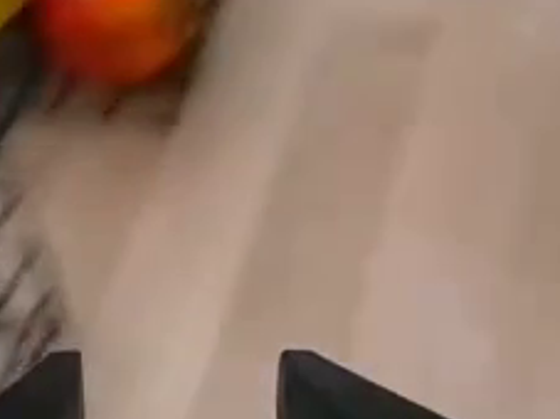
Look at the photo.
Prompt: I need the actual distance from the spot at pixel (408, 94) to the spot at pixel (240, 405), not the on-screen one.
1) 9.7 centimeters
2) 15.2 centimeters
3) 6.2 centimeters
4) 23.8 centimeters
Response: 2

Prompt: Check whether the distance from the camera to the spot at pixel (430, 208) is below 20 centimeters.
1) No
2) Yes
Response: 1

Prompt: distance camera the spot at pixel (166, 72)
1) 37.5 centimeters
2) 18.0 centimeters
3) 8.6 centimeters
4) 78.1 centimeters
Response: 1

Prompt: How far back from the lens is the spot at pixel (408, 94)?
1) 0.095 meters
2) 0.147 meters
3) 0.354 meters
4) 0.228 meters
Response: 3

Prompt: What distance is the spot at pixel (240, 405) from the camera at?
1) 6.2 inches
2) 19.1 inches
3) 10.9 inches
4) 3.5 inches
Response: 3

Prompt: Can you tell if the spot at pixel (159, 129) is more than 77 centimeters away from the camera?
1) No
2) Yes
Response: 1

